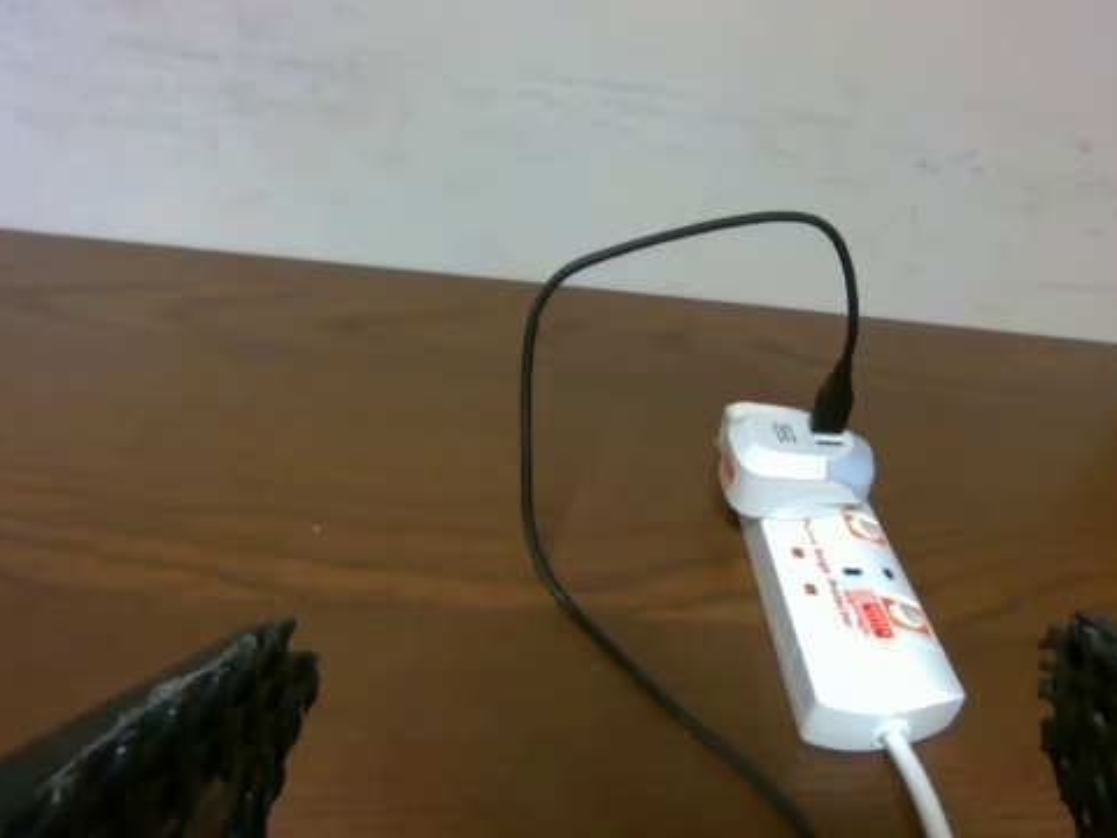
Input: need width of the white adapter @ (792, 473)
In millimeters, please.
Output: 73mm
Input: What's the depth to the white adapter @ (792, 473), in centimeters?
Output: 35.5cm
